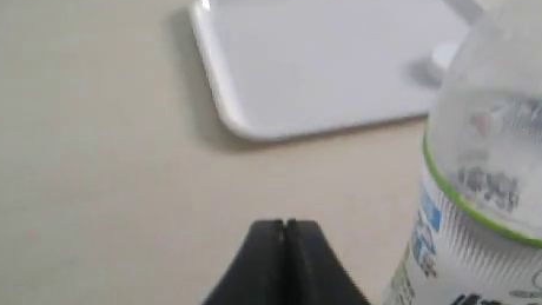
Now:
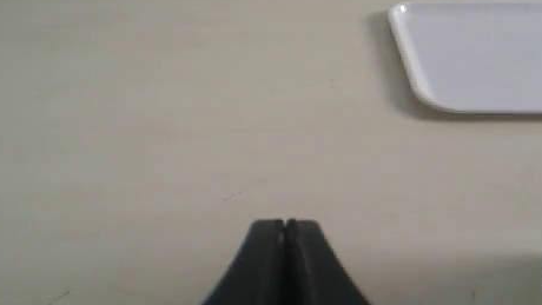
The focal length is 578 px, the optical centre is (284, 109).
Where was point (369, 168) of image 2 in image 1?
[172, 234]
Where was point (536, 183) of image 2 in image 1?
[358, 215]
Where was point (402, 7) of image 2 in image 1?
[205, 2]
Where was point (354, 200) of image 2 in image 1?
[153, 285]
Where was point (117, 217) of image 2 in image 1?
out of view
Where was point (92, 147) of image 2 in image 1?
out of view
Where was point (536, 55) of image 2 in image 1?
[351, 48]
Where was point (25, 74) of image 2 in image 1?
out of view
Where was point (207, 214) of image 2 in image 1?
out of view
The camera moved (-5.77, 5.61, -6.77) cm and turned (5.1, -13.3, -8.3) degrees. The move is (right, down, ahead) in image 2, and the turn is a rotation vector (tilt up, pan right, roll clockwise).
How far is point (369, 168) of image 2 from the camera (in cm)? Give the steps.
Same point in image 1: (172, 234)
Lens distortion: small
With the camera's turn undone = (172, 234) rotated by (-5.1, 13.3, 8.3) degrees = (286, 278)
Shift in y = 278 − 168 = 110 px
Pixels from centre = 278 − 109 = 169 px
Depth = (focal length × move down − pixels from centre × move ahead) ÷ shift = (578 × 5.61 − 169 × (-6.77)) ÷ 110 = (3242.58 − (-1144.13)) ÷ 110 = 4386.71 ÷ 110 = 39.9 cm
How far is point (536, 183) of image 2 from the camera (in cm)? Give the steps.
Same point in image 1: (358, 215)
Lens distortion: small
With the camera's turn undone = (358, 215) rotated by (-5.1, 13.3, 8.3) degrees = (482, 298)
Shift in y = 298 − 183 = 115 px
Pixels from centre = 298 − 109 = 189 px
Depth = (focal length × move down − pixels from centre × move ahead) ÷ shift = (578 × 5.61 − 189 × (-6.77)) ÷ 115 = (3242.58 − (-1279.53)) ÷ 115 = 4522.11 ÷ 115 = 39.3 cm
